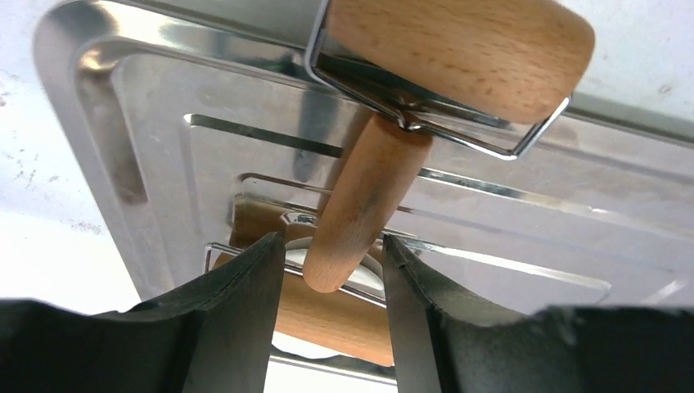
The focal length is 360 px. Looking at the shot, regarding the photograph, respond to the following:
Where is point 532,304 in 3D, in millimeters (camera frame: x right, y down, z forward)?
(107, 60, 202)

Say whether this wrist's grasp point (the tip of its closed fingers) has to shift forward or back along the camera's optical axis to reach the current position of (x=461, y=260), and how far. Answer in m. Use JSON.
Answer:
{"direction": "forward", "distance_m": 0.030}

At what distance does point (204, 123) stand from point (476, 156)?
0.106 meters

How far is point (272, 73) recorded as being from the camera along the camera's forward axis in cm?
12.0

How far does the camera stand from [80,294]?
0.869 ft

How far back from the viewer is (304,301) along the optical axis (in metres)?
0.167

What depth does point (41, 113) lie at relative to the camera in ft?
0.476

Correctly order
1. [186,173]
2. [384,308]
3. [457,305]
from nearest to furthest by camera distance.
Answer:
[457,305] → [186,173] → [384,308]

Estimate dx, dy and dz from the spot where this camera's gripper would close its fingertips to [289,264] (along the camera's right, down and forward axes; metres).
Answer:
(-0.022, 0.014, 0.024)

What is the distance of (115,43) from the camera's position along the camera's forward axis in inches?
4.61

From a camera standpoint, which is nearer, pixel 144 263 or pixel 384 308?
pixel 384 308

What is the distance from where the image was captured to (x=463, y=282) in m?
0.193

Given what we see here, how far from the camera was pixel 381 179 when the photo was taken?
0.123 m

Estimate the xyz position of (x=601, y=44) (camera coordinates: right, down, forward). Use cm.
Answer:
(7.5, -4.5, 10.2)

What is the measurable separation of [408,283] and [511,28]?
6.5 centimetres

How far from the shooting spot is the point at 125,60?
123 mm

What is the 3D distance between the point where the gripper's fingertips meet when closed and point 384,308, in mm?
55

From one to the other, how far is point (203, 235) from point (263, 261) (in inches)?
3.75

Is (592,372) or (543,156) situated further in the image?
(543,156)

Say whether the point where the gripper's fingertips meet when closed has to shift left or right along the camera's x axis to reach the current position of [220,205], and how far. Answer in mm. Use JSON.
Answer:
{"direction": "left", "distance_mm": 56}

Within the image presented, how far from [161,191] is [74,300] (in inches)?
7.13

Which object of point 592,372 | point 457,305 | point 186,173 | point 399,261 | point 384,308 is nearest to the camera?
point 592,372

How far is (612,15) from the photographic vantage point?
9.6 cm

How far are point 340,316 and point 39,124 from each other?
0.158 meters

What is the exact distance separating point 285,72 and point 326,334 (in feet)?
0.400

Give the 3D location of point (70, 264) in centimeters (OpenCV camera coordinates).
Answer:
(-18.4, 4.3, 23.5)

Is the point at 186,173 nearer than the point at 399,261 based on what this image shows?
No
